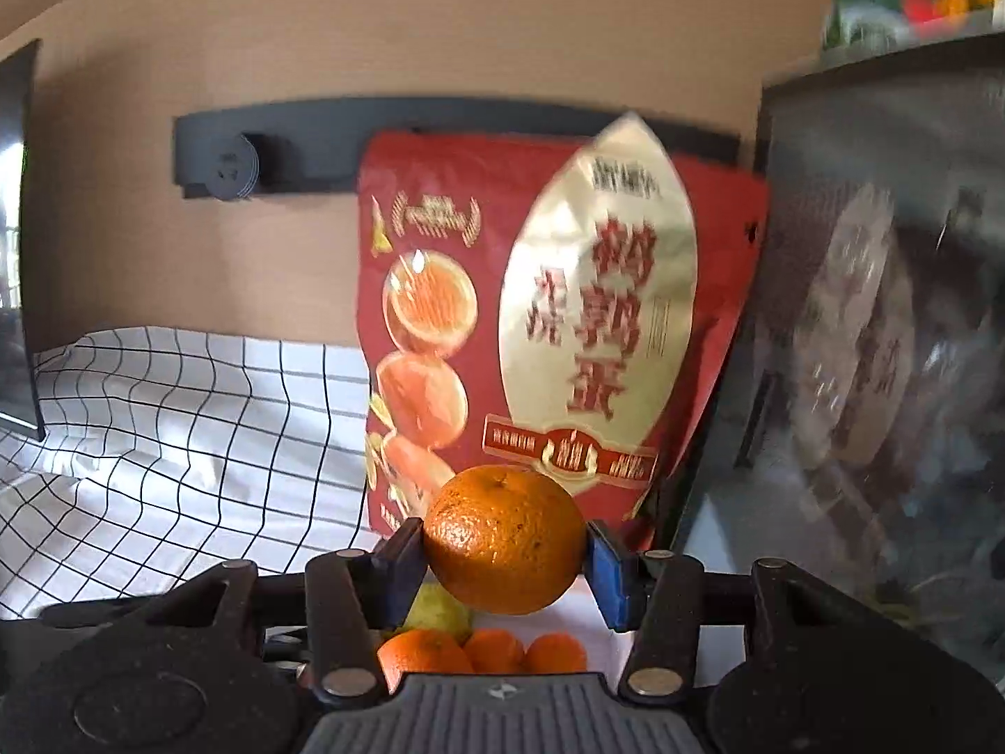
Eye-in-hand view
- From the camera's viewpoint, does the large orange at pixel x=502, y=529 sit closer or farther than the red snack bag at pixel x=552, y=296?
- closer
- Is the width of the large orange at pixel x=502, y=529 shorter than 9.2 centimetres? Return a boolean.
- true
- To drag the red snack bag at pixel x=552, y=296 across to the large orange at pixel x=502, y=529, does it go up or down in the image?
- down
